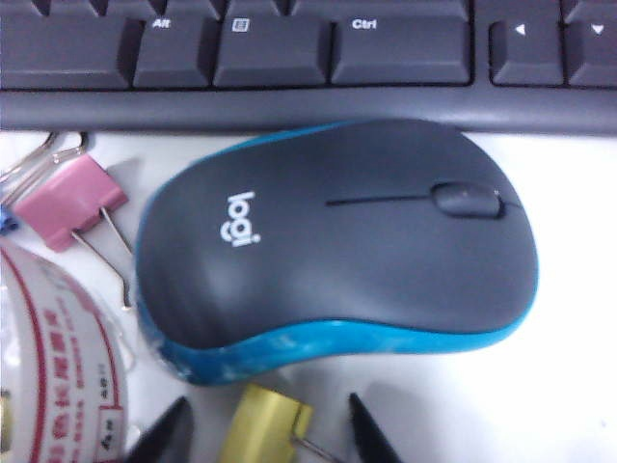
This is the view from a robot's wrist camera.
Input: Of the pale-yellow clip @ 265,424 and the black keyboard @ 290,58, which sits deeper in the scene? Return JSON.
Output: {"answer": "black keyboard"}
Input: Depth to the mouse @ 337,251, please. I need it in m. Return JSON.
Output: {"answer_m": 0.085}
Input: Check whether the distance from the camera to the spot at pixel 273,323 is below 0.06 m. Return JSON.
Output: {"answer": false}
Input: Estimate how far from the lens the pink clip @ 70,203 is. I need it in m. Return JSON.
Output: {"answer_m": 0.128}
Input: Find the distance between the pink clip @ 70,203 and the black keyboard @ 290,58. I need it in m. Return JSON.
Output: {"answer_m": 0.076}
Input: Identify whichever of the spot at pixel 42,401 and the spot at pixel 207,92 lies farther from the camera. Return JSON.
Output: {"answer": "spot at pixel 207,92"}
